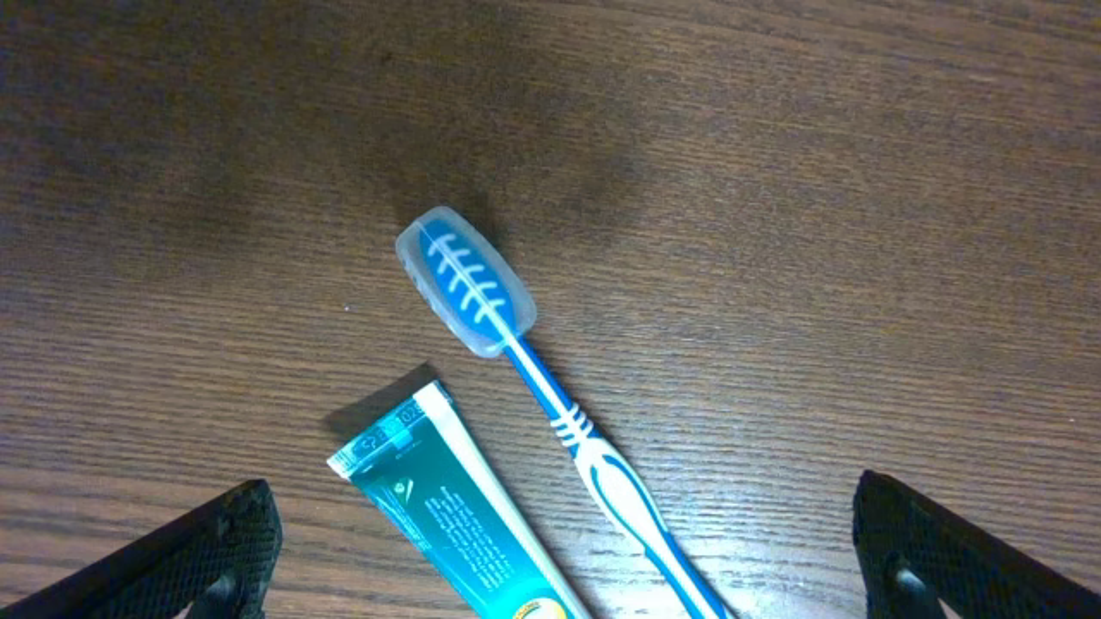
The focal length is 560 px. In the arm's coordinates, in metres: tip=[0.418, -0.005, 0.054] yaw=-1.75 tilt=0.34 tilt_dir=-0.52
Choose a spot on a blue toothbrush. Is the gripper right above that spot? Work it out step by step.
Blue toothbrush: pixel (472, 289)
Where the gripper would land: (520, 409)
Gap right in the picture: about -0.012 m
Gap up in the picture: about 0.034 m
Picture right, in the arm's axes = (cos(yaw), sin(yaw)) = (cos(-1.75), sin(-1.75)) = (-0.178, -0.984)
Picture up, in the arm's axes = (-sin(yaw), cos(yaw)) = (0.984, -0.178)
Move = gap right * picture right + gap up * picture up = -0.012 * (-0.178, -0.984) + 0.034 * (0.984, -0.178) = (0.036, 0.006) m
Goal = tip + move = (0.418, -0.005) + (0.036, 0.006) = (0.454, 0.001) m
Length of the move = sqrt(0.036^2 + 0.006^2) = 0.036 m
Lined up (within 0.02 m)? 0.036 >= 0.02, so no
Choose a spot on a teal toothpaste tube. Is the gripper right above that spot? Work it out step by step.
Teal toothpaste tube: pixel (415, 465)
Where the gripper would land: (520, 409)
Gap right in the picture: about -0.027 m
Gap up in the picture: about -0.012 m
Picture right, in the arm's axes = (cos(yaw), sin(yaw)) = (cos(-1.75), sin(-1.75)) = (-0.178, -0.984)
Picture up, in the arm's axes = (-sin(yaw), cos(yaw)) = (0.984, -0.178)
Move = gap right * picture right + gap up * picture up = -0.027 * (-0.178, -0.984) + (-0.012) * (0.984, -0.178) = (-0.007, 0.029) m
Goal = tip + move = (0.418, -0.005) + (-0.007, 0.029) = (0.411, 0.024) m
Length of the move = sqrt((-0.007)^2 + 0.029^2) = 0.030 m
Lined up (within 0.02 m)? 0.030 >= 0.02, so no
